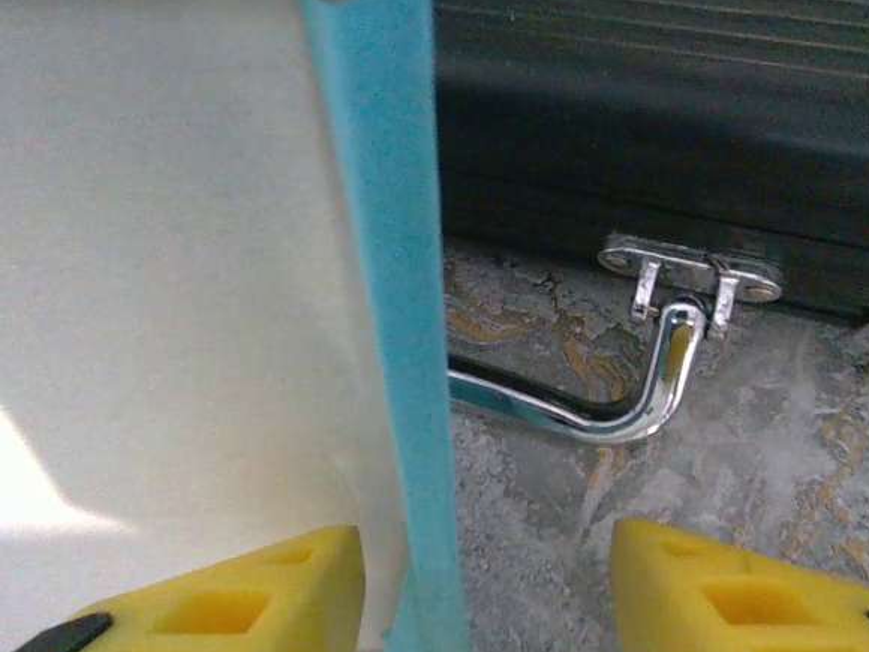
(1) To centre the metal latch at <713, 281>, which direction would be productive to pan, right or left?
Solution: right
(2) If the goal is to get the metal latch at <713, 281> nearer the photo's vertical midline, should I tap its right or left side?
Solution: right
